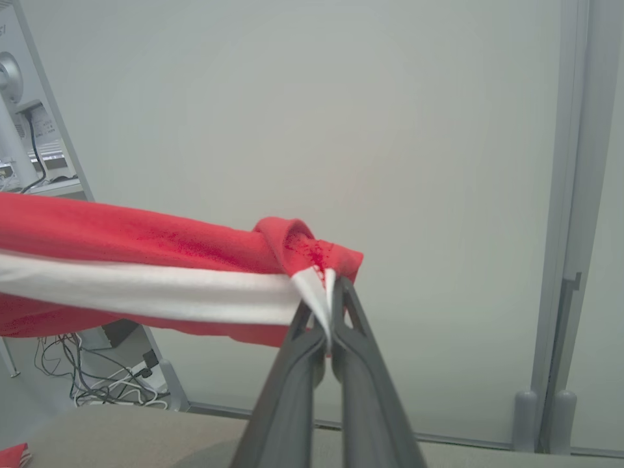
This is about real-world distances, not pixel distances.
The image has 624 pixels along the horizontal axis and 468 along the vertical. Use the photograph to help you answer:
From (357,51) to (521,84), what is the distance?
20.6cm

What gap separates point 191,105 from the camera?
20.94 inches

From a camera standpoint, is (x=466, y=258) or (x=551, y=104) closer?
(x=551, y=104)

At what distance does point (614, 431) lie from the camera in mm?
491

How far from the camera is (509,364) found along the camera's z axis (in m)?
0.51

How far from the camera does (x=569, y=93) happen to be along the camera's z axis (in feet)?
1.21

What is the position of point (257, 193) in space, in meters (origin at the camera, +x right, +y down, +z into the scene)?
(-0.091, -0.066, 0.545)

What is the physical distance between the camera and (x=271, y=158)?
51.9cm

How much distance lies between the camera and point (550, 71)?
1.223 feet

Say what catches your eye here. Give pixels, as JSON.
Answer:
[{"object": "red garment", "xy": [73, 228]}]

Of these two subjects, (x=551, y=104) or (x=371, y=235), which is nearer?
(x=551, y=104)

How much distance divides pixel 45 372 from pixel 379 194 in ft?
6.70

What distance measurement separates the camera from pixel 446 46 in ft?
1.31

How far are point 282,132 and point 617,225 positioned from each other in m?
0.48

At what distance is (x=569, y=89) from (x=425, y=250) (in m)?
0.26

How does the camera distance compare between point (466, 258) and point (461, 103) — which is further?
point (466, 258)

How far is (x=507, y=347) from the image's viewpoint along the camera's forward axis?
501mm

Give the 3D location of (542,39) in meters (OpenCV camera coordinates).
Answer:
(0.265, -0.224, 0.366)
